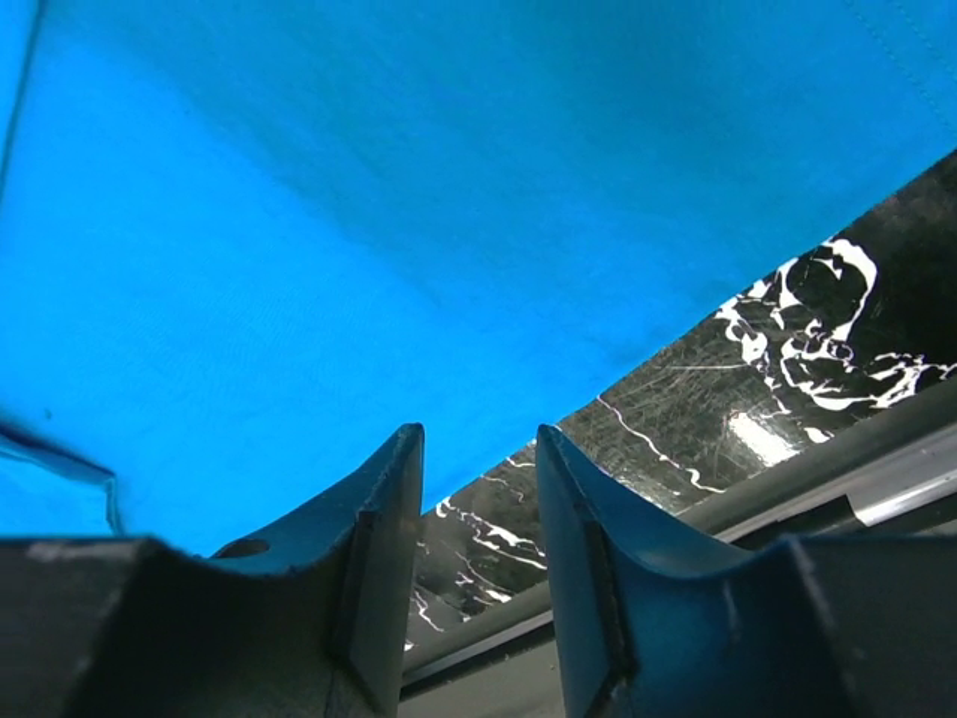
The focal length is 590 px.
**Question:** How far is the blue cloth seen at 304,228 displaced sideways from the gripper fingers?
**Answer:** left 0.061 meters

**Question:** What's the approach distance from the fingertips to the blue cloth seen at 304,228?
**Answer:** approx. 0.088 meters

